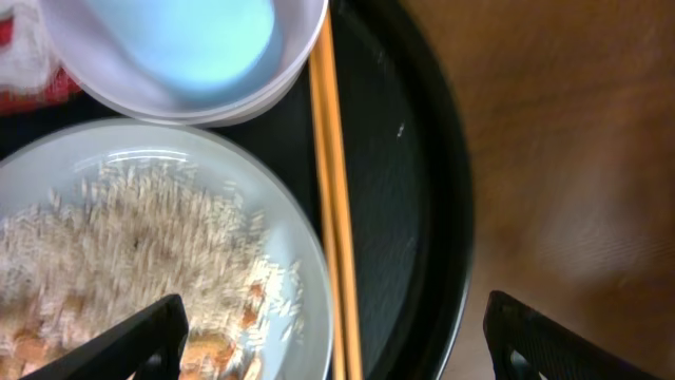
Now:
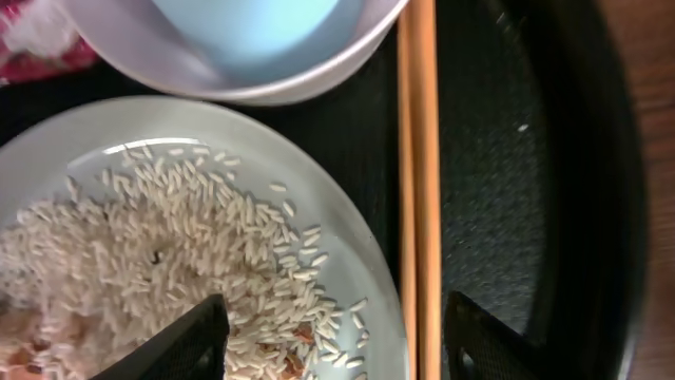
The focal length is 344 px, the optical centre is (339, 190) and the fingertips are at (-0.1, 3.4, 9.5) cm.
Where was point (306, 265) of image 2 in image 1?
[254, 238]
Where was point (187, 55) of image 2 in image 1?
[150, 86]
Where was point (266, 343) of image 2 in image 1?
[228, 297]
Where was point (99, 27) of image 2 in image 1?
[83, 60]
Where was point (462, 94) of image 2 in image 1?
[358, 108]
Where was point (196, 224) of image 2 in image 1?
[166, 214]
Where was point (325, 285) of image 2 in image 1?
[270, 252]
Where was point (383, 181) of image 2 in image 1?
[307, 176]
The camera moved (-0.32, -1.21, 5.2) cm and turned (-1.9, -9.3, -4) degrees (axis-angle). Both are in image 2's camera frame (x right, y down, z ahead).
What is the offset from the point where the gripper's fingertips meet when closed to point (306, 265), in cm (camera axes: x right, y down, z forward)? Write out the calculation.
Same point in image 1: (254, 238)
Lens distortion: small
With the camera's turn undone = (254, 238) rotated by (1.9, 9.3, 4) degrees = (309, 221)
Shift in y = 221 - 265 = -44 px
Pixels from centre = 221 - 190 = 31 px
Depth = (focal length * move down - pixels from centre * move ahead) / shift = (344 * (-1.21) - 31 * 5.2) / (-44) = (-416.24 - 161.2) / (-44) = -577.44 / (-44) = 13.1 cm
Right of the camera = (x - centre x) * depth / focal length = (306 - 339) * 13.1 / 344 = -1.3 cm
Down from the camera = (y - centre y) * depth / focal length = (265 - 190) * 13.1 / 344 = 2.9 cm
From the fingertips = (right, down, depth) - fingertips = (-1.3, 2.9, 13.1) - (-0.1, 3.4, 9.5) = (-1.2, -0.5, 3.6) cm
If I closed now, would that point be between the fingertips? no
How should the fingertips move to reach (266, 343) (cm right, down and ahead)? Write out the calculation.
Same point in image 1: (228, 297)
Lens distortion: small
With the camera's turn undone = (228, 297) rotated by (1.9, 9.3, 4) degrees = (281, 275)
Shift in y = 275 - 343 = -68 px
Pixels from centre = 275 - 190 = 85 px
Depth = (focal length * move down - pixels from centre * move ahead) / shift = (344 * (-1.21) - 85 * 5.2) / (-68) = (-416.24 - 442) / (-68) = -858.24 / (-68) = 12.6 cm
Right of the camera = (x - centre x) * depth / focal length = (266 - 339) * 12.6 / 344 = -2.7 cm
Down from the camera = (y - centre y) * depth / focal length = (343 - 190) * 12.6 / 344 = 5.6 cm
From the fingertips = (right, down, depth) - fingertips = (-2.7, 5.6, 12.6) - (-0.1, 3.4, 9.5) = (-2.6, 2.2, 3.1) cm
If I closed now, would that point be between the fingertips? no
